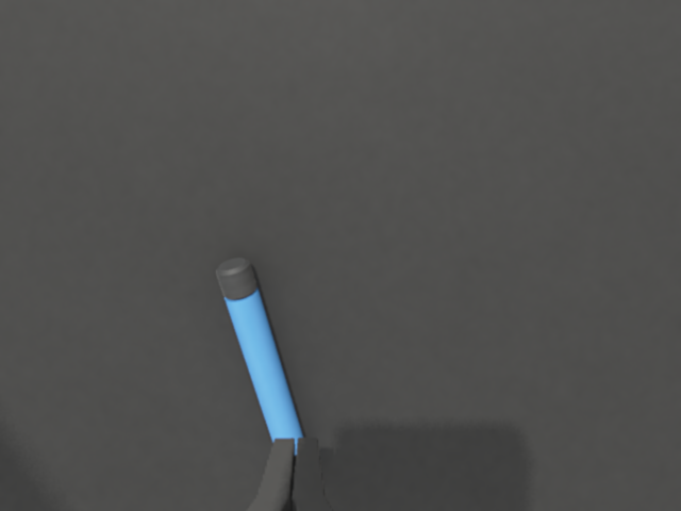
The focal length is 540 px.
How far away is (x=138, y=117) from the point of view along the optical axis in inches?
5.46

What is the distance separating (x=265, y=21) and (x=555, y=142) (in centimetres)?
8.0

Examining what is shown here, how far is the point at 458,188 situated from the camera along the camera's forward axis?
0.480 ft

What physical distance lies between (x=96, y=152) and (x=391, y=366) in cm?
10.6

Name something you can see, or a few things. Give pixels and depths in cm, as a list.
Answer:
- pen (259, 347): 15.6 cm

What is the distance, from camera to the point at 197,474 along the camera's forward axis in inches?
7.44

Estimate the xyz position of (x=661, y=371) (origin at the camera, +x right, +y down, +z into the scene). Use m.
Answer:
(0.102, 0.037, 0.171)

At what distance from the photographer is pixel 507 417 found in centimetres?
17.9

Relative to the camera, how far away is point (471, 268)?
15.6 cm

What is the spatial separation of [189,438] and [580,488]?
0.14 meters

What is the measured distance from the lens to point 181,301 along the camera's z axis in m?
0.16

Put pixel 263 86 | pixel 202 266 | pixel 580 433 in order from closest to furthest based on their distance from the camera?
pixel 263 86
pixel 202 266
pixel 580 433

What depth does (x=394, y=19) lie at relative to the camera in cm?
12.9

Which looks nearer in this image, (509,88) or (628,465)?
(509,88)

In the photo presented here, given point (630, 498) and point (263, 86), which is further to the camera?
point (630, 498)

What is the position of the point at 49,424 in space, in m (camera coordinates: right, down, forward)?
(-0.097, 0.056, 0.180)

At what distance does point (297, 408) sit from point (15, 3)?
13.6cm

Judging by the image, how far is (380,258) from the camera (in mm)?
155
